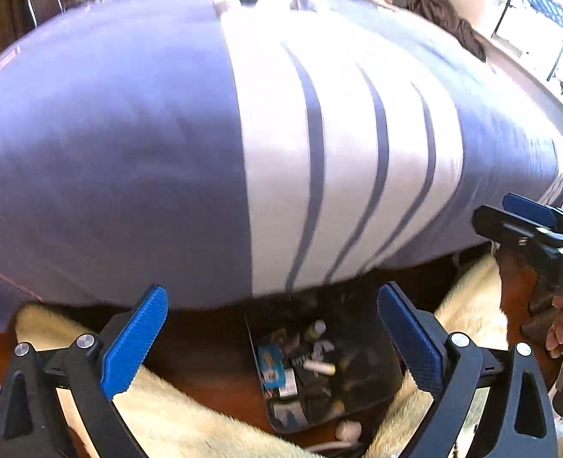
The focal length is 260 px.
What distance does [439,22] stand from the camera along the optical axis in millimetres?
865

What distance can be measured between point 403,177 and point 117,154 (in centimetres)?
20.4

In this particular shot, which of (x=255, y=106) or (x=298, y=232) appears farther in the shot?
(x=298, y=232)

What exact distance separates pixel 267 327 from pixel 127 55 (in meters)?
0.501

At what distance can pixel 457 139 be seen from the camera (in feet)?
0.615

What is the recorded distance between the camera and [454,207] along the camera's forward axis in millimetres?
237

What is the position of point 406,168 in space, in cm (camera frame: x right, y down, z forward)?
(9.8, -4.6, 18.4)

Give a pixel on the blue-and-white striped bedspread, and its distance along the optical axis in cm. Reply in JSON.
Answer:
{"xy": [274, 142], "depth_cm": 15.3}

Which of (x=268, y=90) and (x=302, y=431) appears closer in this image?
(x=268, y=90)

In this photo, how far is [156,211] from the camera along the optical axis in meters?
0.159

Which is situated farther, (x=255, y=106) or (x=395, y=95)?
(x=395, y=95)

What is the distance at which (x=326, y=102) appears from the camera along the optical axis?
0.508 feet

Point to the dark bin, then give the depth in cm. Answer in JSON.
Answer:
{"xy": [316, 367], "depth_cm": 47.3}

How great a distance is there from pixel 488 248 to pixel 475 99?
0.584 metres

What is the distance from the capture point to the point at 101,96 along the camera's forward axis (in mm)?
127

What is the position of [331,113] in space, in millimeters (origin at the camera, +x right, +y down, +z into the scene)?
(33, -74, 156)

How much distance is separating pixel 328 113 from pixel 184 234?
5.11 inches

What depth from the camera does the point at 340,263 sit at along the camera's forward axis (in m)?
0.284

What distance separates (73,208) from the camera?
0.456ft
